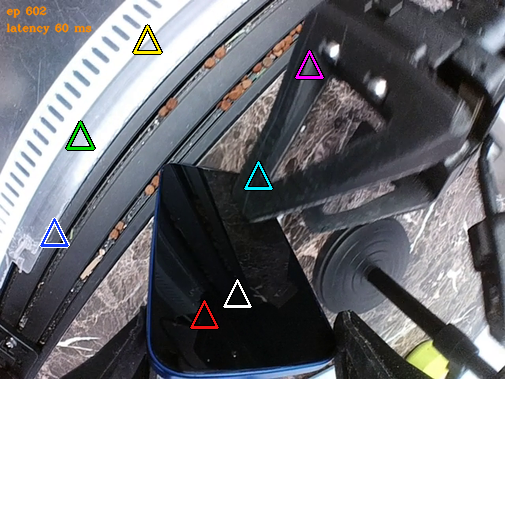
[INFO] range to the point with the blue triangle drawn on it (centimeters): 18.4
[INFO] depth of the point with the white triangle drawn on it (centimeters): 9.5
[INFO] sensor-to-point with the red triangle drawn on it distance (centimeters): 8.6
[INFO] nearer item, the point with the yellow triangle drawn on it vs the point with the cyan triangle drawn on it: point with the cyan triangle drawn on it
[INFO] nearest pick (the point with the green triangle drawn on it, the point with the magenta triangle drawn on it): point with the magenta triangle drawn on it
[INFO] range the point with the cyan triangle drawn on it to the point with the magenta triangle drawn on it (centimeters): 4.5
